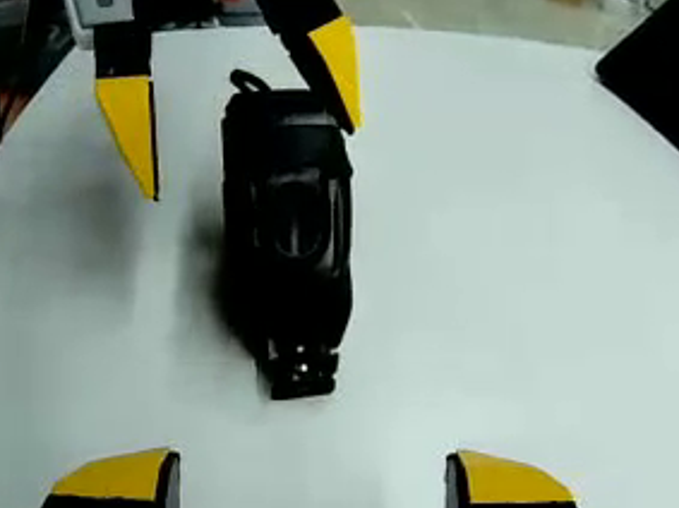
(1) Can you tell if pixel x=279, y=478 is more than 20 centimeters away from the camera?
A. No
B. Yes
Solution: A.
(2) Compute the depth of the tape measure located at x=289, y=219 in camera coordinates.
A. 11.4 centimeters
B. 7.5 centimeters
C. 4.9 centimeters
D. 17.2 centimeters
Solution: D.
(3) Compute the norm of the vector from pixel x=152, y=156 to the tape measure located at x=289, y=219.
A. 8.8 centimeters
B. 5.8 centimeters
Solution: B.
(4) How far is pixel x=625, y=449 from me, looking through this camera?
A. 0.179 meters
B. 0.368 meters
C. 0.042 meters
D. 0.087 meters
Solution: A.
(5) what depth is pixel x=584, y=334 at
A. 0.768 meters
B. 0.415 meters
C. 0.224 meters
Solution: C.
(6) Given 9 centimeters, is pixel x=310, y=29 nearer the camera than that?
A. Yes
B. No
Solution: B.
